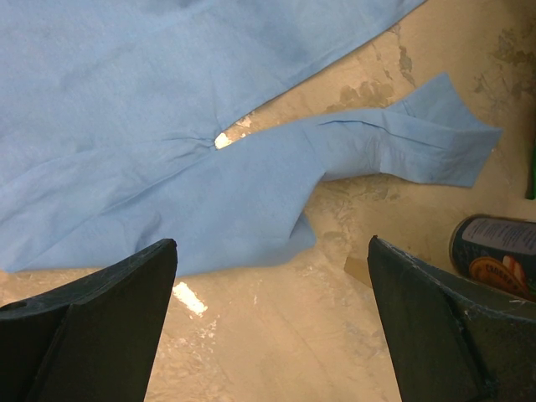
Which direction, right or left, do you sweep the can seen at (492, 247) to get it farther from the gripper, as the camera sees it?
right
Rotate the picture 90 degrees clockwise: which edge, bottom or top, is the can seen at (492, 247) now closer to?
bottom
